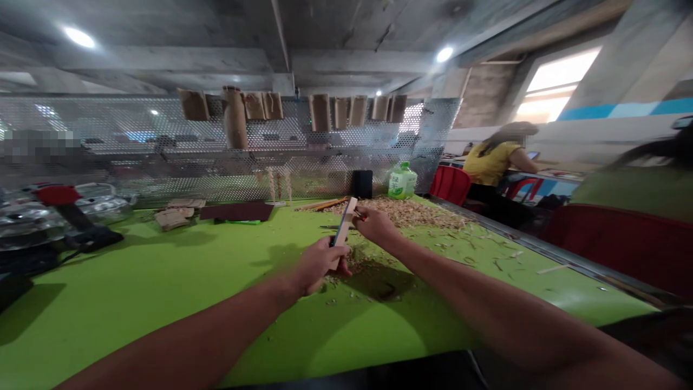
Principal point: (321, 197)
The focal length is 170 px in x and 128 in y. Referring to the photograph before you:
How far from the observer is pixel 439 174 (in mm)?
1678

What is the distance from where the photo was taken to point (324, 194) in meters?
0.81

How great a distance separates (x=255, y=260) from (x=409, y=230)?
1.409ft

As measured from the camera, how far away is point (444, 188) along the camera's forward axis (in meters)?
1.65

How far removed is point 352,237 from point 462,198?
1.59 meters

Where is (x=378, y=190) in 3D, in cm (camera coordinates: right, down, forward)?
(28.3, -4.5, 85.8)

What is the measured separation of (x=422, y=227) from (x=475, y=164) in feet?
5.12

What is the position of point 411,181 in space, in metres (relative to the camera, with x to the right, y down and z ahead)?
(0.365, -0.087, 0.697)

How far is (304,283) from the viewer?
0.822ft

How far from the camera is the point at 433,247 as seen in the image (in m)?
0.43

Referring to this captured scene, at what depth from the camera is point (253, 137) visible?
276.50 inches

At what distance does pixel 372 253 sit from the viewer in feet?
1.34

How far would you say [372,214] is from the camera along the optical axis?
359 millimetres

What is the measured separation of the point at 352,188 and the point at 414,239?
1.266 feet

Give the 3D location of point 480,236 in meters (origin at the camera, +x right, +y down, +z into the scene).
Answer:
(0.432, 0.139, 0.466)

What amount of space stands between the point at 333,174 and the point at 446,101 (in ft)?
1.81

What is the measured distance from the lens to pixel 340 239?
335 mm

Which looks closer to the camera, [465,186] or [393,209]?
[393,209]

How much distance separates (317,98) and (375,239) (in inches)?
23.48
